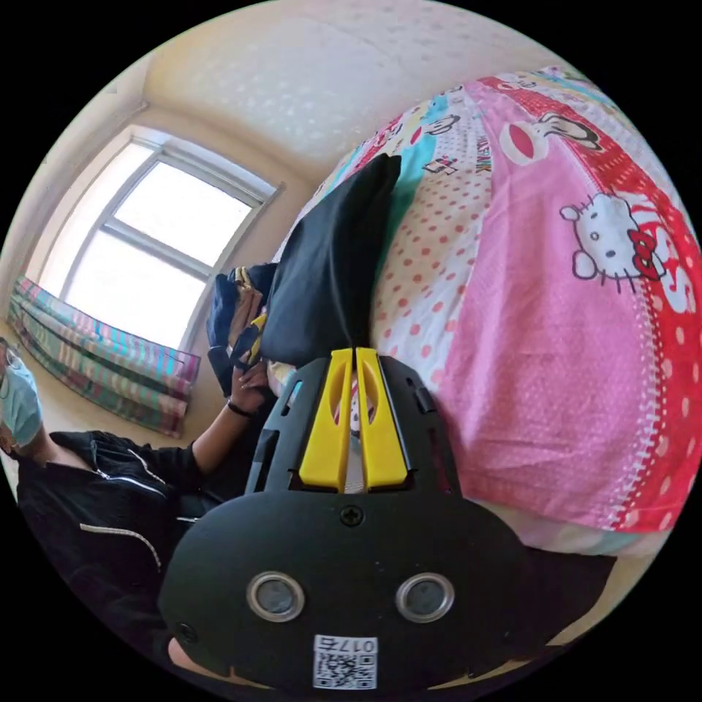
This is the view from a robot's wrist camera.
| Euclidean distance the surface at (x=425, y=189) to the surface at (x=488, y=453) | 30.4 centimetres |
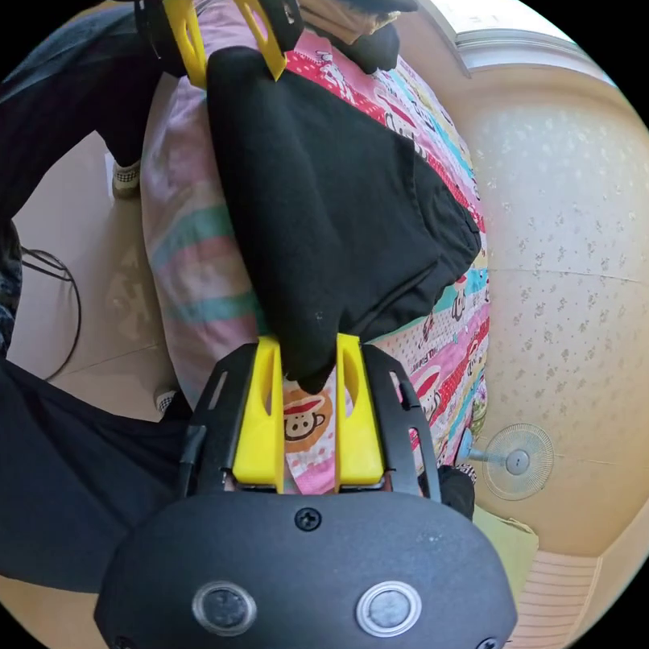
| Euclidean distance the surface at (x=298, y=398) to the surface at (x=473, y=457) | 162.1 centimetres |
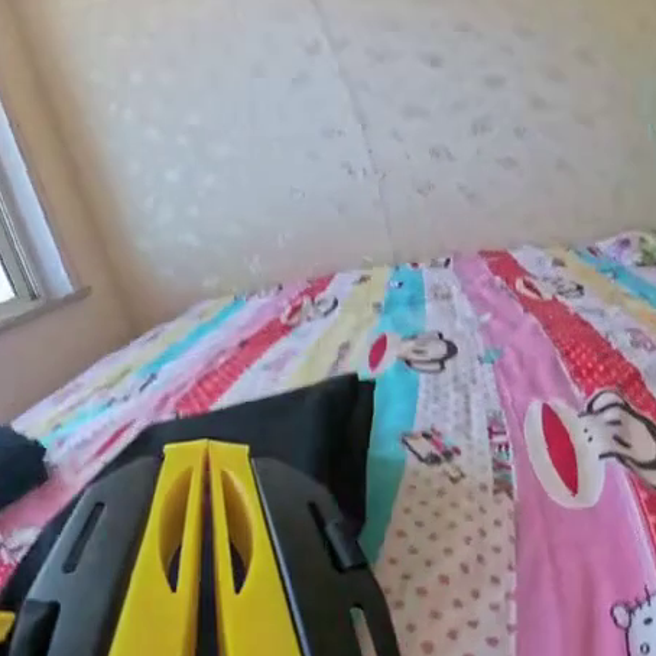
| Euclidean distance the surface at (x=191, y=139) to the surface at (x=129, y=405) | 129.4 centimetres |
